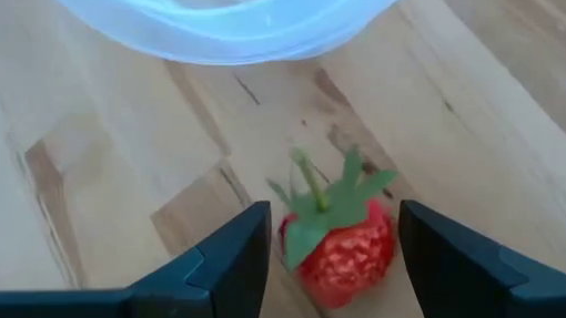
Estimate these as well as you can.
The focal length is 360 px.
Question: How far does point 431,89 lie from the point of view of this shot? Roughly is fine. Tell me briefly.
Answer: Maybe 111 mm.

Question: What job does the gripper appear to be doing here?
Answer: Picking up or placing a strawberry

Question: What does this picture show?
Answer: Two dark gripper fingers sit on either side of a red strawberry with green leaves on a wooden surface, with part of a translucent bluish item at the top edge.

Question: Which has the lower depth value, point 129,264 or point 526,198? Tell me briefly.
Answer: Closer: point 526,198

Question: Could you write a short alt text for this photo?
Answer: A dark two-fingered gripper reaches around a strawberry on a wooden surface.

